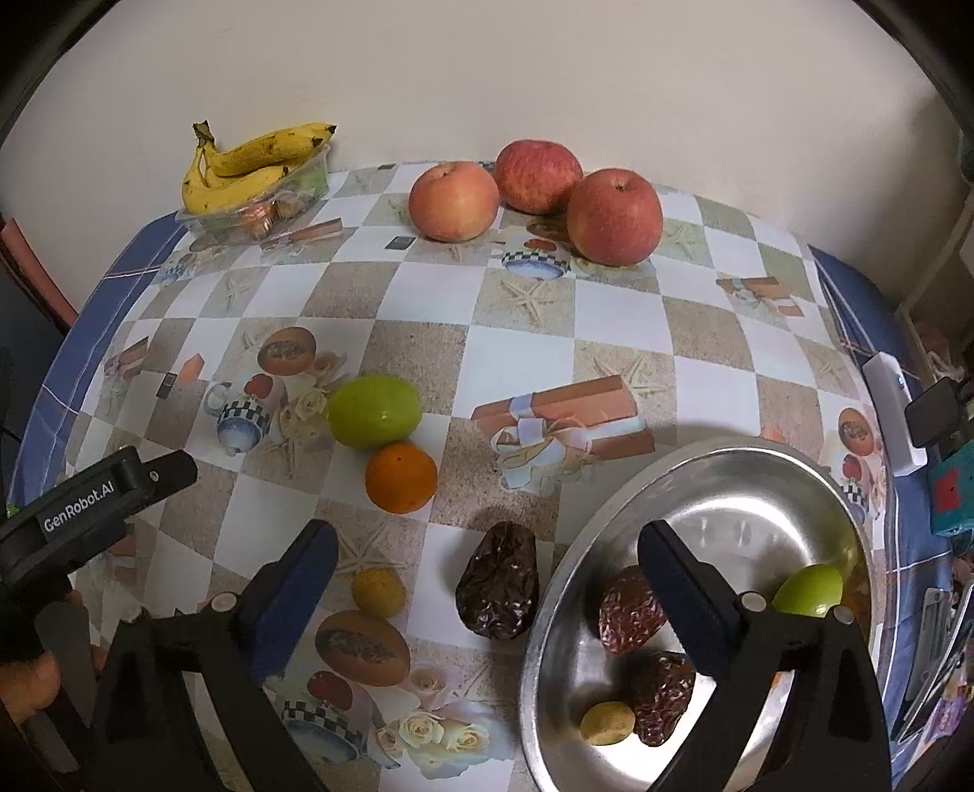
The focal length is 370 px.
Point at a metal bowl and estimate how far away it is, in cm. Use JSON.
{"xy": [755, 510], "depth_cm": 17.7}
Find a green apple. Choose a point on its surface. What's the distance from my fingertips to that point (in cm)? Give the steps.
Where the fingertips would meet: pixel (488, 522), depth ~ 12.9 cm
Green apple: pixel (377, 410), depth ~ 18.2 cm
Ahead = object depth - fingertip depth = 18.2 - 12.9 = 5.3 cm
Right of the fingertips ~ -5.5 cm
Down from the fingertips ~ -4.1 cm
Straight-line distance = sqrt(ahead**2 + right**2 + down**2) = sqrt(5.3**2 + (-5.5)**2 + (-4.1)**2) = 8.7 cm
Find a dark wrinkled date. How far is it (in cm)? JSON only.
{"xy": [498, 590], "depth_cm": 14.8}
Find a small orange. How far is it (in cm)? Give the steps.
Pixel: (400, 474)
Edge pixels: (373, 455), (427, 501)
Span in the image = sqrt((427 - 373)**2 + (501 - 455)**2) = 71 px
Actual span ~ 3.4 cm
Distance from the camera = focal length * actual span / span in the image = 370 * 3.4 / 71 = 17.7 cm
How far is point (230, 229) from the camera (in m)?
0.304
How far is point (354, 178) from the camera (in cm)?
35.6
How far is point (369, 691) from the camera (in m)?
0.149
